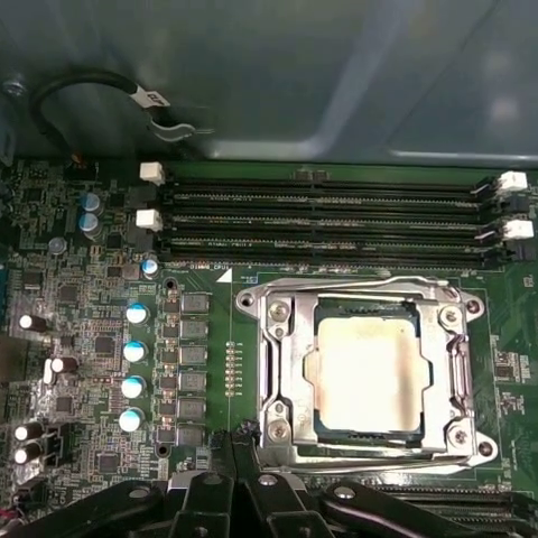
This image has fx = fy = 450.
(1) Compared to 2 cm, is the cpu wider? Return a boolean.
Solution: true
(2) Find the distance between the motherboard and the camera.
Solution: 18.4 cm from the camera.
